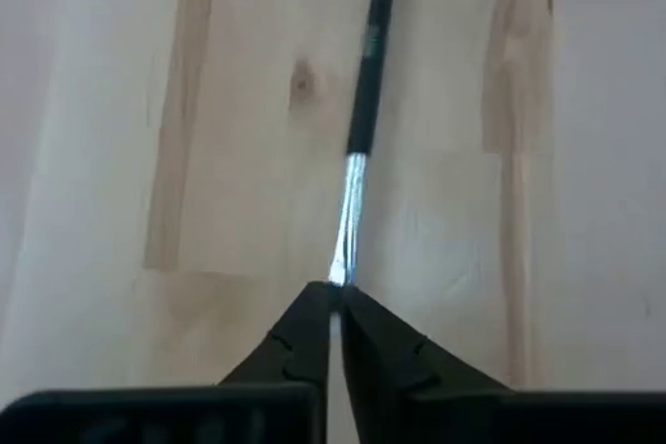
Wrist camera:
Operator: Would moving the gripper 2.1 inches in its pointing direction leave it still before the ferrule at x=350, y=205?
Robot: No
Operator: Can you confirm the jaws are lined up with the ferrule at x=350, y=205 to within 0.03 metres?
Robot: Yes
